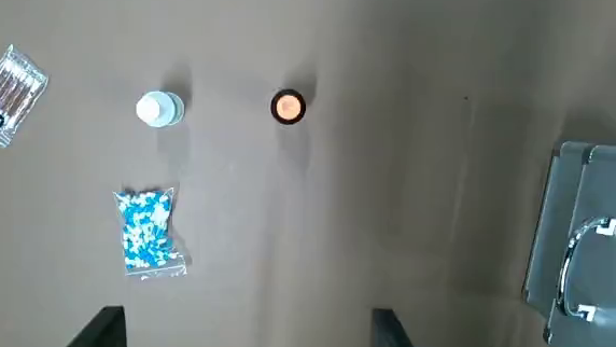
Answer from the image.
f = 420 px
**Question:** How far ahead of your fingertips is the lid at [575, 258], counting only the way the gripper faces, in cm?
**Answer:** 28.6 cm.

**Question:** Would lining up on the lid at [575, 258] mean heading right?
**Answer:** Yes.

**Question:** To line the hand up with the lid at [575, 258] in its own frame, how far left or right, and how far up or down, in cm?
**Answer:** 32.7 cm to the right, 7.0 cm down.

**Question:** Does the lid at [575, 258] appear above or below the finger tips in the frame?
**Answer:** Above.

